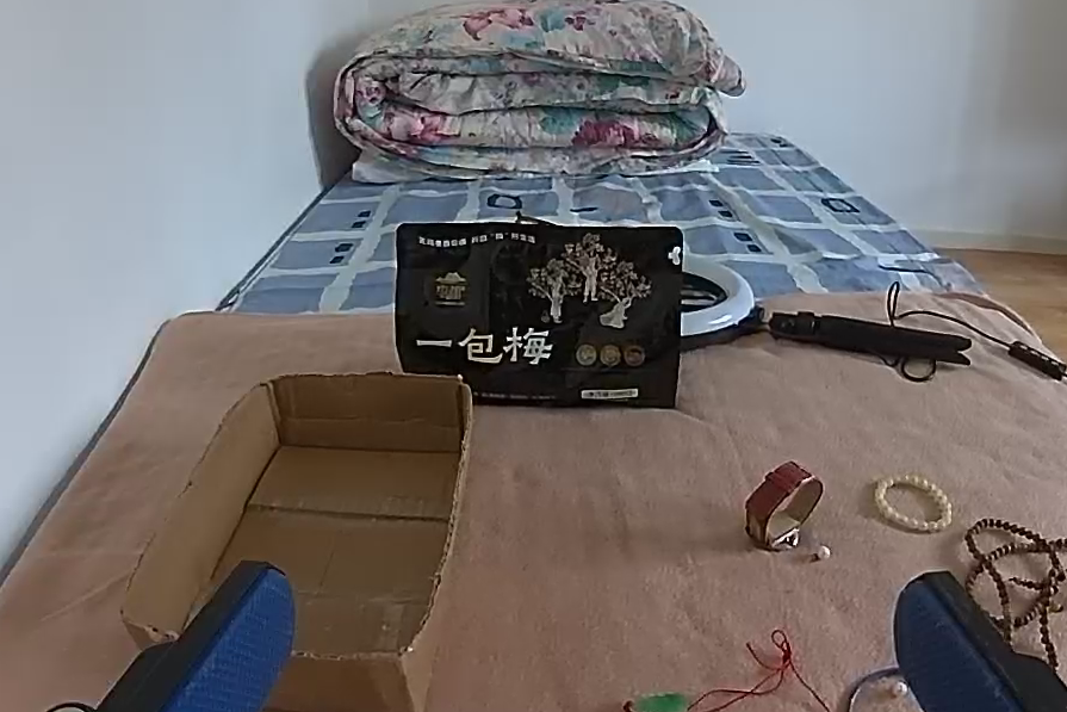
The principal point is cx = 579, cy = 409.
[request] Estimate the offset from the camera to the black printed pouch in centimeters, expressed along x right, y down, z forward.
[reply] [-3.7, -3.8, 59.9]
[request] Report the vector from the camera to the pendant as three numbers in centimeters, with axes x right, y down, z forward.
[reply] [4.1, 17.9, 35.7]
